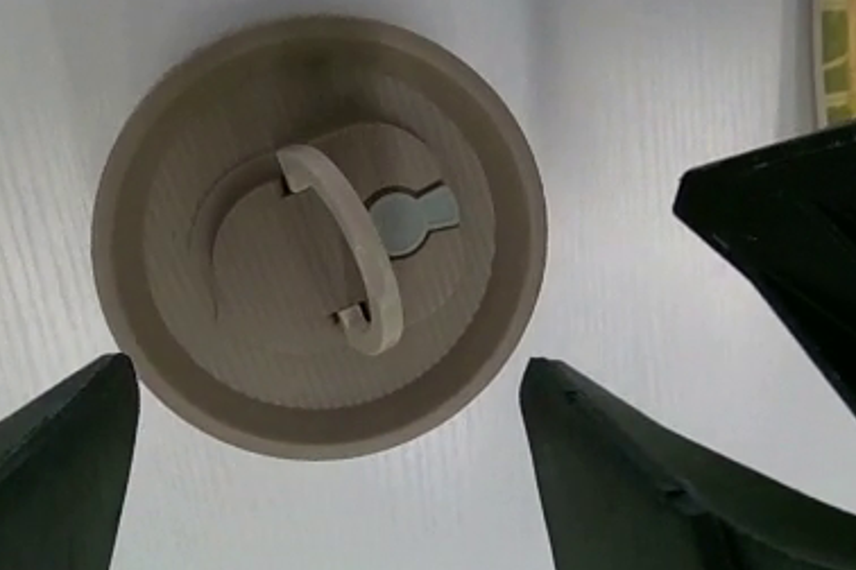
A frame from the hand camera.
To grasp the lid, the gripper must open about 11.2 centimetres.
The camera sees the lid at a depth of 22.0 centimetres.
